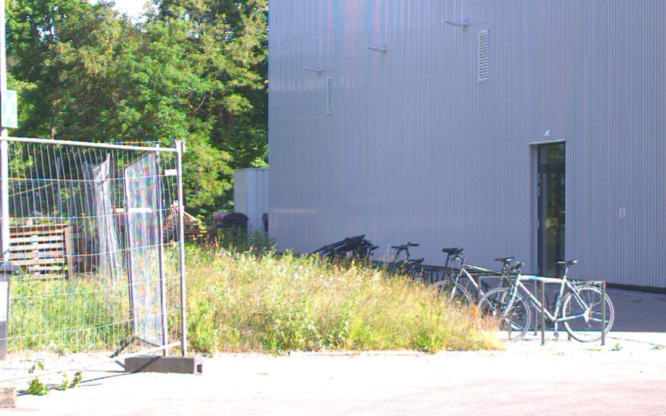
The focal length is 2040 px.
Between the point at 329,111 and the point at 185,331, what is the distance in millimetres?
44127

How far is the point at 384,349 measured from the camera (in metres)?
22.0

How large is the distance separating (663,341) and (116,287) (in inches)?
289

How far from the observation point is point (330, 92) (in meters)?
65.9

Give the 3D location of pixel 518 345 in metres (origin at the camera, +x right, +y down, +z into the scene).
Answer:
(2.04, 1.50, 22.51)

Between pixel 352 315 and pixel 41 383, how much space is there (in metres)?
6.15

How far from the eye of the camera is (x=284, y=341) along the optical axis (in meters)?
22.0

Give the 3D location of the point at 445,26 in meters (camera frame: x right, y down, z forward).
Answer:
(2.88, -4.62, 52.49)

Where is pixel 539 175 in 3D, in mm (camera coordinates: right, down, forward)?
(4531, -712, 45068)

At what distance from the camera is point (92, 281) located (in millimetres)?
25193

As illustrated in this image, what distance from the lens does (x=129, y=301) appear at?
22971mm

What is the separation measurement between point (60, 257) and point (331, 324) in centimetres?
884

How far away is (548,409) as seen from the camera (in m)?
15.1

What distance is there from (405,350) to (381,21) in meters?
37.6

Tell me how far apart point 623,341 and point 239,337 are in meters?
5.25

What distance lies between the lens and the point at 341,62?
64.5 m

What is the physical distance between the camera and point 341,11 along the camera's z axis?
212 feet

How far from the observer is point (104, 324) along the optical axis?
22.2m

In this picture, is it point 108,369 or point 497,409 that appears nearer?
point 497,409
